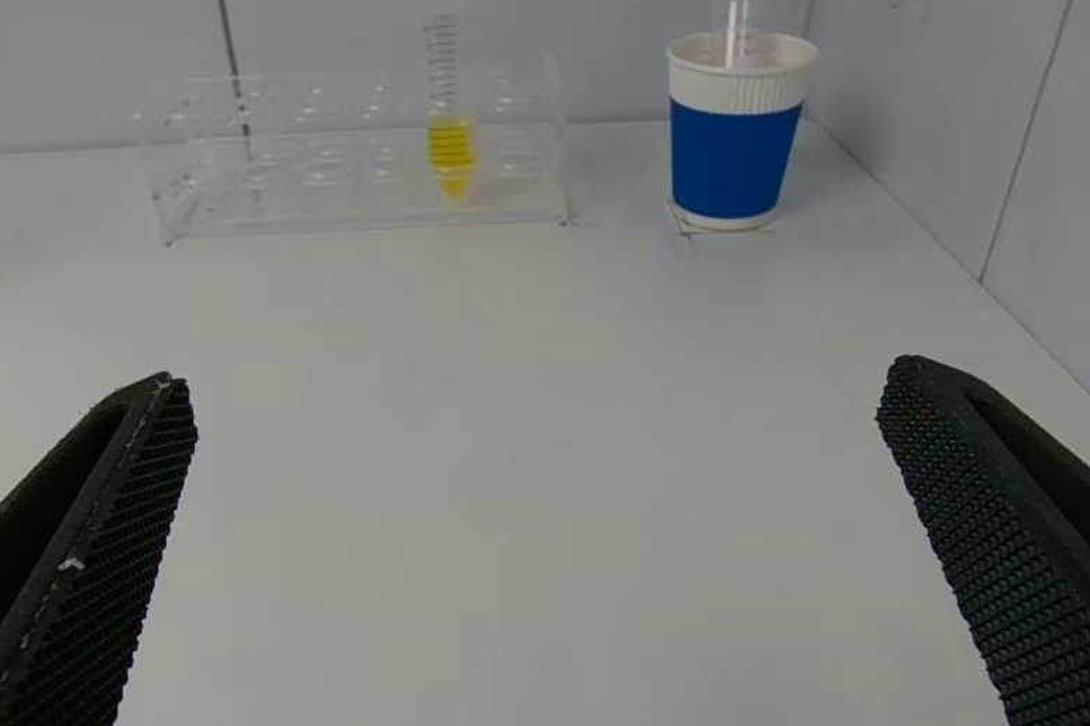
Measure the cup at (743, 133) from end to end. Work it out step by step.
Physical size: about 10.6 cm
Endpoints: (743, 34), (743, 229)
Apparent size = 229 - 34 = 195 px
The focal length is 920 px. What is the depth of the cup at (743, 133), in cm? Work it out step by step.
Depth = focal length * physical size / apparent size = 920 * 10.6 / 195 = 50.0 cm
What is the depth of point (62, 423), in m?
0.39
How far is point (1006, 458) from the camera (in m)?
0.09
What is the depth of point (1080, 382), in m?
0.38
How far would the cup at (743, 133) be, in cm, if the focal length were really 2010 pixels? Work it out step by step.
Depth = focal length * physical size / apparent size = 2010 * 10.6 / 195 = 109.3 cm
